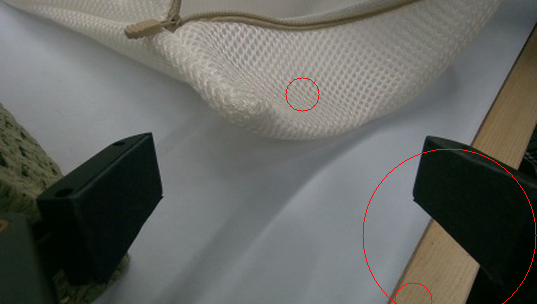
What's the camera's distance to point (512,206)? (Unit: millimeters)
62
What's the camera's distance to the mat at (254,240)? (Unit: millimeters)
135
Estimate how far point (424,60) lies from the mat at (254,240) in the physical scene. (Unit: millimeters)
143
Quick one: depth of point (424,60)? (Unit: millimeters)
163
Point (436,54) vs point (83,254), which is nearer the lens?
point (83,254)
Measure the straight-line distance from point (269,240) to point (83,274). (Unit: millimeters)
86
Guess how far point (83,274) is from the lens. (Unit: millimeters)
62
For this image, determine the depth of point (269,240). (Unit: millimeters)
135
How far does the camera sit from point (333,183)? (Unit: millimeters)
153
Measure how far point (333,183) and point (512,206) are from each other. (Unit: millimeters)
93
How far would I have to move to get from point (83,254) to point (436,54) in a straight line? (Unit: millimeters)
191
